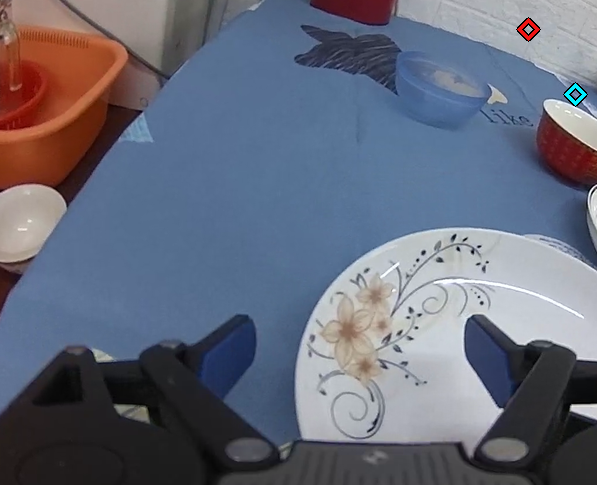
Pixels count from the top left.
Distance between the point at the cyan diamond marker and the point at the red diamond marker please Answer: About 6.5in.
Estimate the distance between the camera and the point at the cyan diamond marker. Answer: About 24.9in.
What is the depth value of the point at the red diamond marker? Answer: About 26.7in.
